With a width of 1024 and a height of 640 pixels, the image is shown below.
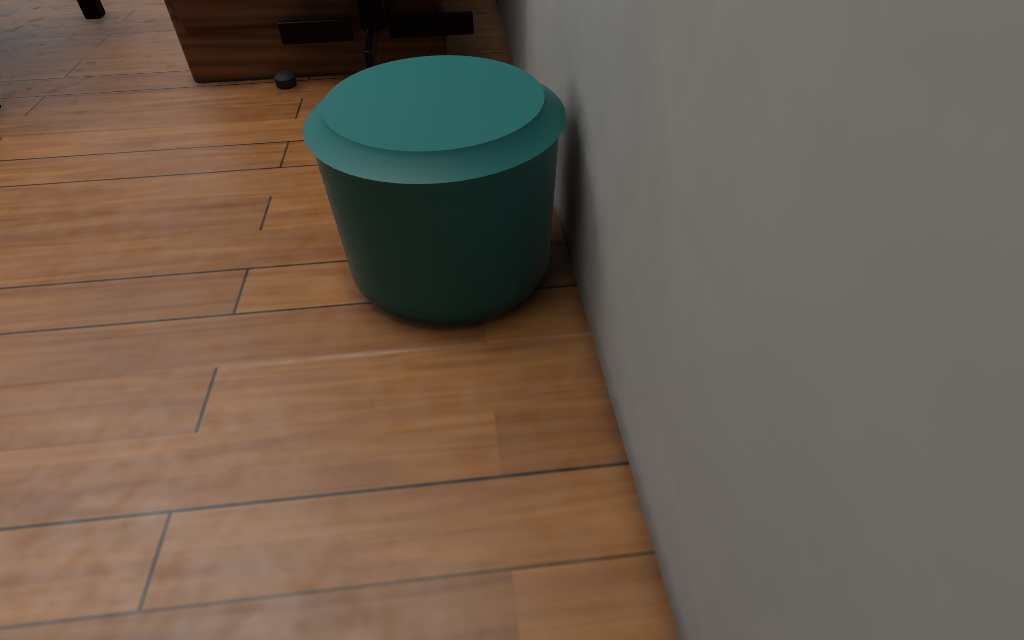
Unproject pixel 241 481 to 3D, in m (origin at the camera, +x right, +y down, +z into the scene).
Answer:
(-0.375, 0.224, 0.857)

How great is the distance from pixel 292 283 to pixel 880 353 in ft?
3.436

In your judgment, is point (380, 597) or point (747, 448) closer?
point (747, 448)

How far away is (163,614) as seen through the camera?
0.728 meters

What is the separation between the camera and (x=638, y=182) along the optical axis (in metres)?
0.704

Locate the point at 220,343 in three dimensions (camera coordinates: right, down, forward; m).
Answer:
(-0.497, 0.040, 1.054)

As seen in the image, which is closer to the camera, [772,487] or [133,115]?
[772,487]

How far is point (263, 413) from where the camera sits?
3.093ft

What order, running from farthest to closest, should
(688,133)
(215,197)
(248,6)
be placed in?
1. (248,6)
2. (215,197)
3. (688,133)

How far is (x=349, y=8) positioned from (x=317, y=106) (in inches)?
35.62

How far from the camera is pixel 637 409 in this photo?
0.797 metres

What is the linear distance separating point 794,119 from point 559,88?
2.783 feet

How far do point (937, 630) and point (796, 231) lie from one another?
0.221 meters

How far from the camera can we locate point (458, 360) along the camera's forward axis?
3.332 ft

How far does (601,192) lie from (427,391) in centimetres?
40.2

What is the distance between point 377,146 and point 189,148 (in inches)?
37.55

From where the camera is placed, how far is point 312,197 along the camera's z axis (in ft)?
4.537

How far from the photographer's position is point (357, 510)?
0.822 metres

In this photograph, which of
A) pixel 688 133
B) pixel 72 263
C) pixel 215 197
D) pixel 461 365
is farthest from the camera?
pixel 215 197

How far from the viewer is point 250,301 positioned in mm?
1131

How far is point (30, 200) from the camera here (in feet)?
4.574

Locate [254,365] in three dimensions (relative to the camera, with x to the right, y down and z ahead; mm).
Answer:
(-423, 75, 1015)

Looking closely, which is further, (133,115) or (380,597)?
(133,115)
